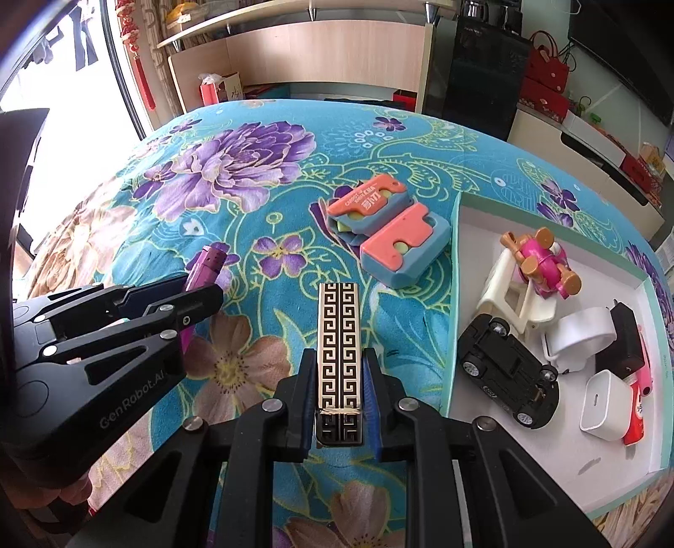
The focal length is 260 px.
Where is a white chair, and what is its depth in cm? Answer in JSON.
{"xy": [498, 286], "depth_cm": 12.5}
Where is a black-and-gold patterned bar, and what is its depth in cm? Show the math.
Location: (339, 350)
Endpoints: (317, 364), (361, 364)
Size in the image = 361 − 317 = 44 px
True size ≈ 1.9 cm
Distance = focal length × true size / size in the image = 260 × 1.9 / 44 = 11.2 cm
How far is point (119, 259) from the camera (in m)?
0.18
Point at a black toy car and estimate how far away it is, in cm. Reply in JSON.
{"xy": [506, 367], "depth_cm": 10.5}
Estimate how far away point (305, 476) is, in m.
0.11
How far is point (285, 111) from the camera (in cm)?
32.7
